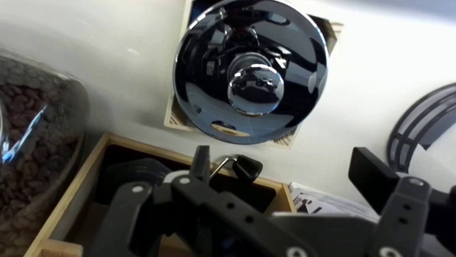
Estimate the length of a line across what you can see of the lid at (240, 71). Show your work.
Real size ≈ 12.2 cm
Edges: (173, 71), (326, 71)
Size in the image = 326 - 173 = 153 px
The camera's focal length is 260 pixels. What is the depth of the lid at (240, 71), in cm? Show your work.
Depth = focal length · real size / size in the image = 260 · 12.2 / 153 = 20.7 cm
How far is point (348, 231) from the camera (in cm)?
8.8
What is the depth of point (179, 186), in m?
0.110
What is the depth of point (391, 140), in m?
0.349
